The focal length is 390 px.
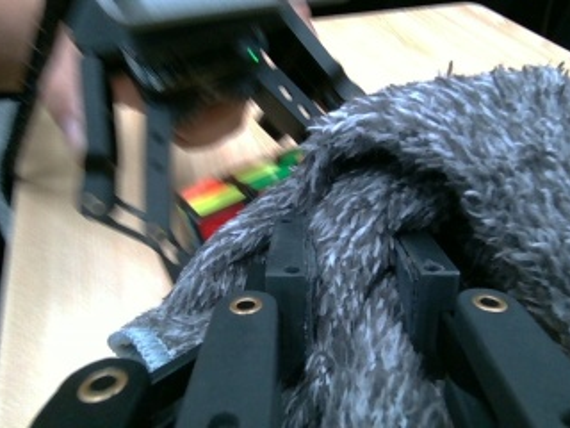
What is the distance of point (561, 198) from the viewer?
0.075m

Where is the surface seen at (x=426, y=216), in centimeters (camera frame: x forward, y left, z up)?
(8.3, -3.1, -0.1)

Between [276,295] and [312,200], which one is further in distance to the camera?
[312,200]

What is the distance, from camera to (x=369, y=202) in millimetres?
85

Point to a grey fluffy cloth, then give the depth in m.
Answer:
[485, 188], 0.075 m

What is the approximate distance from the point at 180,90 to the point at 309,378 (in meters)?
0.105

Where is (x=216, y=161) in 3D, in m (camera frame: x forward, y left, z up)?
(0.300, 0.052, 0.040)

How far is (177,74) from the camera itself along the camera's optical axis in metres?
0.132

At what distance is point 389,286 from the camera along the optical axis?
0.268 ft

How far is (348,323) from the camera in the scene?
7.8 cm

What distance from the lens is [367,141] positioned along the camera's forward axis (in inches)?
3.30

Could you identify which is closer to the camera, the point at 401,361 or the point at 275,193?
the point at 401,361

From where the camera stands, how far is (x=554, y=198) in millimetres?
75

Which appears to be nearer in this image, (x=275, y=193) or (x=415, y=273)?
(x=415, y=273)

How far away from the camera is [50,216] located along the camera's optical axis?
260 millimetres

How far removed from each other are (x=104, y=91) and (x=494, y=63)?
1.428 ft

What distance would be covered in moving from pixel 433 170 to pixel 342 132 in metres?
0.021

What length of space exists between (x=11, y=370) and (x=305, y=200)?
18.5cm
